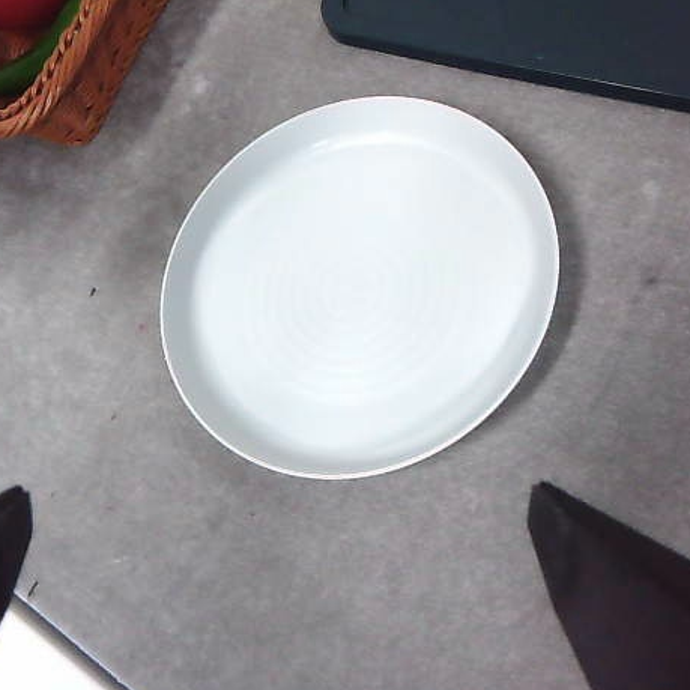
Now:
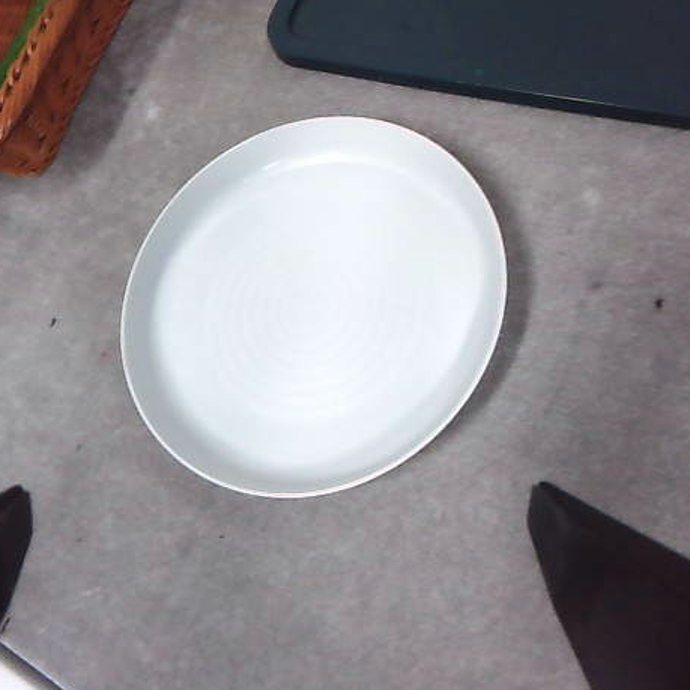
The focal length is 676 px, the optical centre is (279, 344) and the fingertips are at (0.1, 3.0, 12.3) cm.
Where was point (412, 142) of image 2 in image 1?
[465, 125]
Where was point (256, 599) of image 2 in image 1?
[284, 577]
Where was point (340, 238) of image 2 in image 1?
[386, 221]
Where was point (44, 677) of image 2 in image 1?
[69, 641]
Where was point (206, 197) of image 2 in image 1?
[252, 173]
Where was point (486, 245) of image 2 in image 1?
[536, 235]
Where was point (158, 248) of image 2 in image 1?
[201, 223]
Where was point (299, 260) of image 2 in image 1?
[342, 241]
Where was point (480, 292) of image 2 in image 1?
[528, 282]
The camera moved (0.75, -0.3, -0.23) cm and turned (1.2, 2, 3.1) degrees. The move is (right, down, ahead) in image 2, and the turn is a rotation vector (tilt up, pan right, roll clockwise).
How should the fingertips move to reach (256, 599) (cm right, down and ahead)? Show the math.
Match in image 1: (284, 577)
Lens distortion: small
Corrected for the turn = (284, 577) rotated by (-1.2, -2, -3.1) degrees = (273, 593)
Shift in x = 273 - 256 = 17 px
Pixels from centre = 273 - 279 = -6 px
Depth = (focal length * move right - pixels from centre * move ahead) / shift = (676 * 0.75 - (-6) * (-0.23)) / 17 = (507 - 1.38) / 17 = 505.62 / 17 = 29.7 cm
Right of the camera = (x - centre x) * depth / focal length = (256 - 279) * 29.7 / 676 = -1.0 cm
Down from the camera = (y - centre y) * depth / focal length = (599 - 344) * 29.7 / 676 = 11.2 cm
From the fingertips = (right, down, depth) - fingertips = (-1.0, 11.2, 29.7) - (0.1, 3.0, 12.3) = (-1.1, 8.2, 17.4) cm
Would closing now pinch that exact spot? no
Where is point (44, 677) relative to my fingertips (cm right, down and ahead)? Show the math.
Match in image 1: (69, 641)
Lens distortion: small
Corrected for the turn = (69, 641) rotated by (-1.2, -2, -3.1) degrees = (58, 673)
Shift in x = 58 - 44 = 14 px
Pixels from centre = 58 - 279 = -221 px
Depth = (focal length * move right - pixels from centre * move ahead) / shift = (676 * 0.75 - (-221) * (-0.23)) / 14 = (507 - 50.83) / 14 = 456.17 / 14 = 32.6 cm
Right of the camera = (x - centre x) * depth / focal length = (44 - 279) * 32.6 / 676 = -11.3 cm
Down from the camera = (y - centre y) * depth / focal length = (677 - 344) * 32.6 / 676 = 16.1 cm
From the fingertips = (right, down, depth) - fingertips = (-11.3, 16.1, 32.6) - (0.1, 3.0, 12.3) = (-11.4, 13.1, 20.3) cm
Would closing now pinch that exact spot? no
